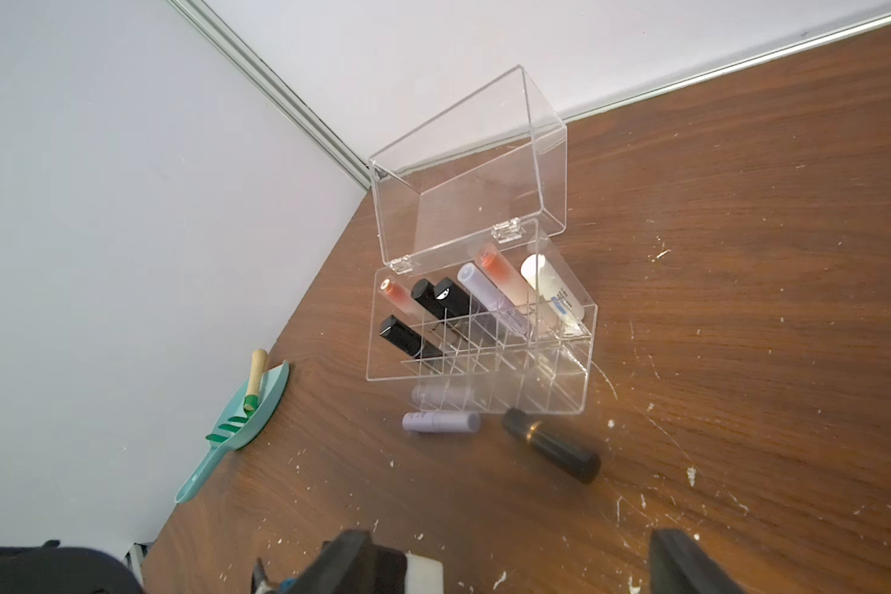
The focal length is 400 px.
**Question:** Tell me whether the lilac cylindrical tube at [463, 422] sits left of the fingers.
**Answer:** yes

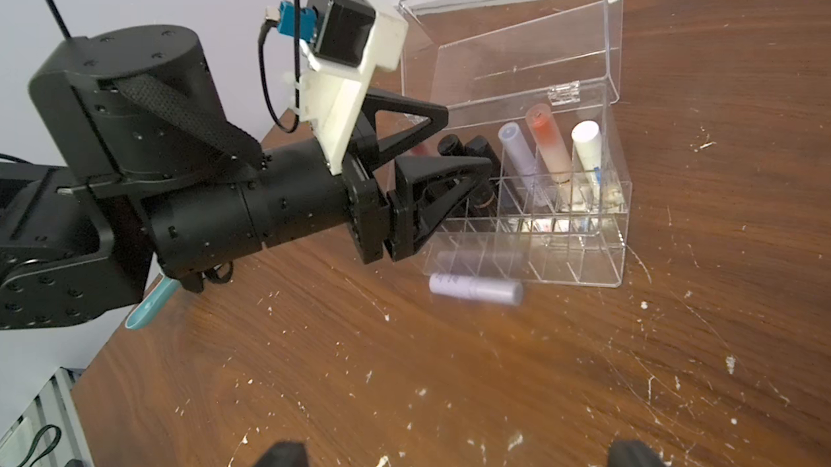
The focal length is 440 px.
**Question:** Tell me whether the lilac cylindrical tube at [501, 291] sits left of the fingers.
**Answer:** no

